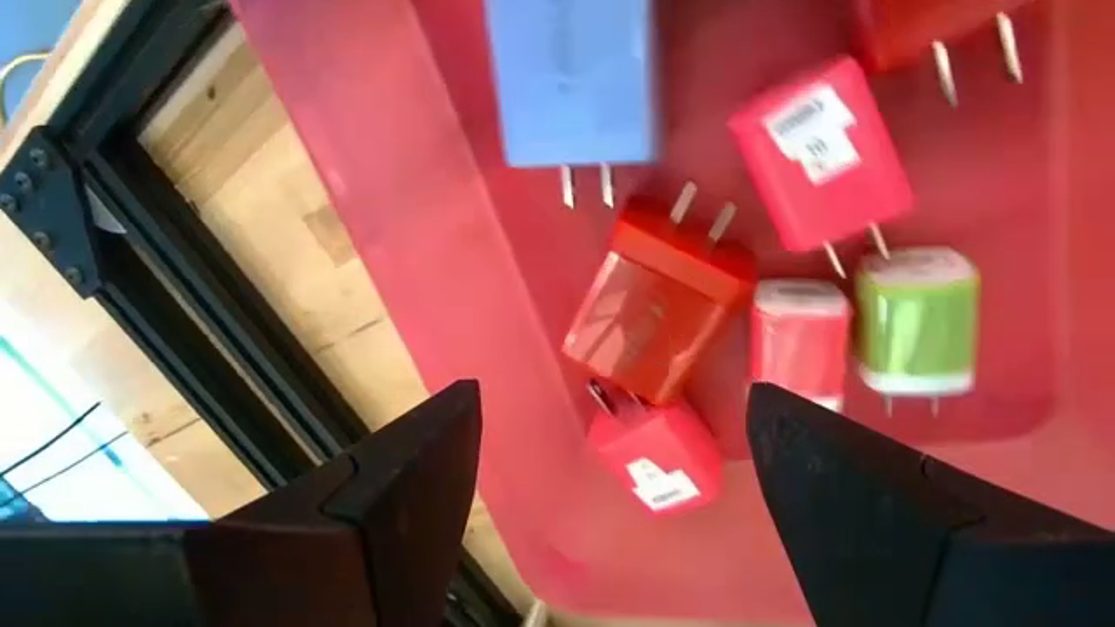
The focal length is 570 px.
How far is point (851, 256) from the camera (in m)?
0.171
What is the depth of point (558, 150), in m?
0.162
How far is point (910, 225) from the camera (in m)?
0.168
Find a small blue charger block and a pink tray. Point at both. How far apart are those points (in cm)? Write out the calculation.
Small blue charger block: at (570, 44), depth ≈ 14.9 cm
Pink tray: at (481, 255), depth ≈ 21.0 cm
Difference across the image ≈ 5.9 cm
Depth difference = 21.0 - 14.9 = 6.1 cm
Total distance = √(difference across the image² + depth difference²) = √(5.9² + 6.1²) = 8.5 cm
